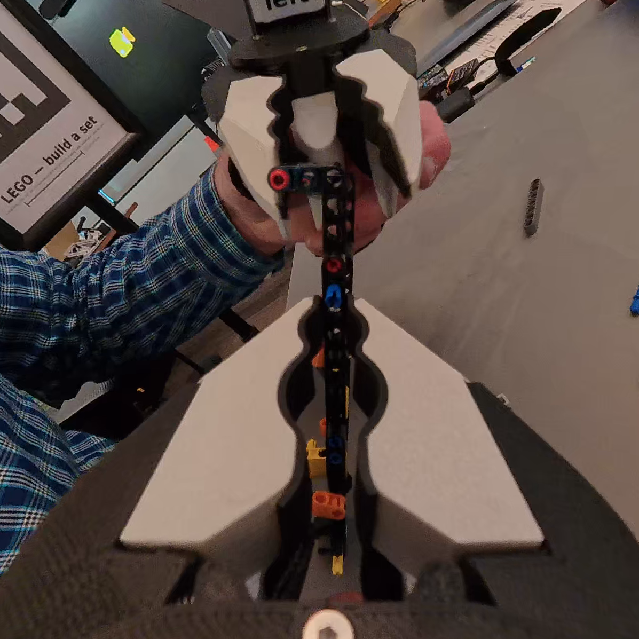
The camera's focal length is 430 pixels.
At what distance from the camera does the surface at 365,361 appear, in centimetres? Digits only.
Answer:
10.1
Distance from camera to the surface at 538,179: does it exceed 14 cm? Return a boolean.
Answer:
true
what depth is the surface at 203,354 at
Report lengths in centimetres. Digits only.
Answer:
254.9
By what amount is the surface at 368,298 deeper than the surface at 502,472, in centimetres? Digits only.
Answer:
32.2
